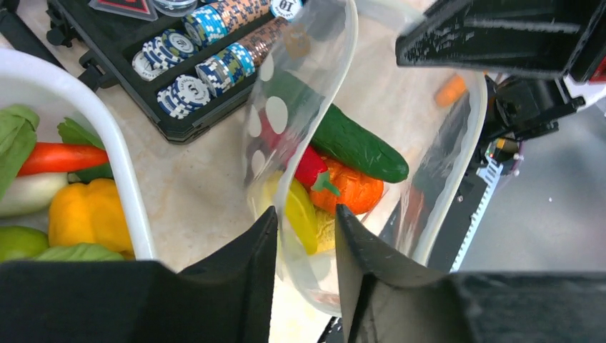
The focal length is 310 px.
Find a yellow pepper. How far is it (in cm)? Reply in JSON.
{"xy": [87, 221], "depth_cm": 26.2}
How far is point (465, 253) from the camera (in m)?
0.46
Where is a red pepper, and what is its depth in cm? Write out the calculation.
Location: (56, 157)
Opposite edges: (61, 142), (63, 172)
Span in the image = √((63 − 61)² + (172 − 142)²) = 30 px
Actual span ≈ 2.5 cm
Depth = focal length × actual span / span in the image = 310 × 2.5 / 30 = 25.8 cm
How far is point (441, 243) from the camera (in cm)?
44.8
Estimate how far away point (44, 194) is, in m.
0.27
